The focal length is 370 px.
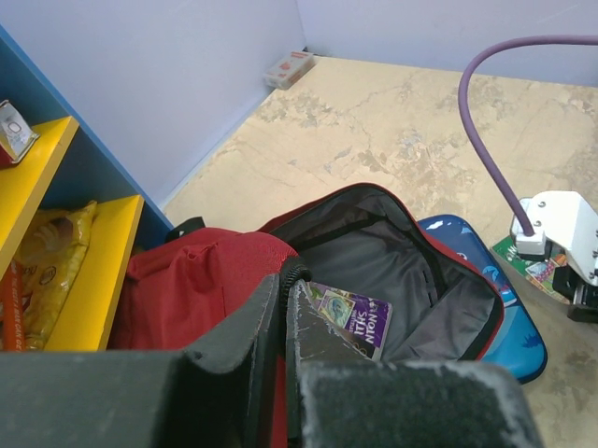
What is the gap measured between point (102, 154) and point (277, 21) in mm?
576

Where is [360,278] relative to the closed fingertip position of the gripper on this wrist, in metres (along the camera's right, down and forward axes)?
(0.078, 0.041, 0.315)

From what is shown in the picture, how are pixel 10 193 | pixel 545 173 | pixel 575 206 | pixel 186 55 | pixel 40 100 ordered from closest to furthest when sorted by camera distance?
pixel 575 206 → pixel 10 193 → pixel 40 100 → pixel 545 173 → pixel 186 55

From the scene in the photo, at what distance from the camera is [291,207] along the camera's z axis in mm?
611

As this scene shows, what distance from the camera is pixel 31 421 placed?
3.0cm

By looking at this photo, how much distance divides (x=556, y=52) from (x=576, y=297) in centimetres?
54.7

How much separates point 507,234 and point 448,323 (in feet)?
0.665

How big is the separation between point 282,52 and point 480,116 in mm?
489

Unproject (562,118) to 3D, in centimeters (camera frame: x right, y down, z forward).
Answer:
(42.2, -17.9, 59.1)

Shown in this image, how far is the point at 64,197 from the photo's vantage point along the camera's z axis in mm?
479

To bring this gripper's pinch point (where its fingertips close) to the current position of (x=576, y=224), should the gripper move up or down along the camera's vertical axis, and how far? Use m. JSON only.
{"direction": "up", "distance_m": 0.026}

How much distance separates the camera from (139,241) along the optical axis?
574 mm

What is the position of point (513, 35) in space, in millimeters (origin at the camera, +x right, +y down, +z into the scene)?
(380, -349, 657)

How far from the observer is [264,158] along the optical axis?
27.60 inches

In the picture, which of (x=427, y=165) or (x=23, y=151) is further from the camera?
(x=427, y=165)

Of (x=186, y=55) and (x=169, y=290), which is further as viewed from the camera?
(x=186, y=55)

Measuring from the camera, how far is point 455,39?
2.357 ft

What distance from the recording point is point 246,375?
5.3 centimetres

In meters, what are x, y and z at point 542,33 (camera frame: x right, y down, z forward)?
(0.406, -0.332, 0.616)

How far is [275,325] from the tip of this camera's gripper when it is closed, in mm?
48

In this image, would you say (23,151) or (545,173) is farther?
(545,173)

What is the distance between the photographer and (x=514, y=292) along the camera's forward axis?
404mm

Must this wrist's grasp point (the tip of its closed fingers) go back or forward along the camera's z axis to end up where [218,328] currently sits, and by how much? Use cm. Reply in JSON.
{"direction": "back", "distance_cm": 5.6}

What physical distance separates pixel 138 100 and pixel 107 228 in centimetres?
26.6

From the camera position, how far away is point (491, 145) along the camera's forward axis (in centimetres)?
59.0

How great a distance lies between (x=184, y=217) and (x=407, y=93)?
0.491 meters

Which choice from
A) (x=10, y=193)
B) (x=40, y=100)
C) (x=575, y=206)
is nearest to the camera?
(x=575, y=206)
